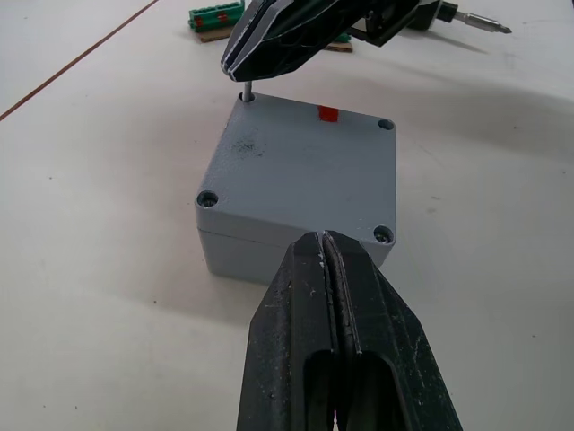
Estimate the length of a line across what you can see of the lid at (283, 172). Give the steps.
Physical size: about 7.4 cm
Opposite edges: (213, 159), (395, 195)
Apparent size = sqrt((395 - 213)^2 + (195 - 159)^2) = 186 px
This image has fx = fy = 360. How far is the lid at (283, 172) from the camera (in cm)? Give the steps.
Distance from the camera = focal length * physical size / apparent size = 360 * 7.4 / 186 = 14.3 cm
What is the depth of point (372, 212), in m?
0.134
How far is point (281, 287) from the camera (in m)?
0.074
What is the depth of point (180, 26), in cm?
29.2
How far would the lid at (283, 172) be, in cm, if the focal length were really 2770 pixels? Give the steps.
Distance from the camera = focal length * physical size / apparent size = 2770 * 7.4 / 186 = 110.2 cm
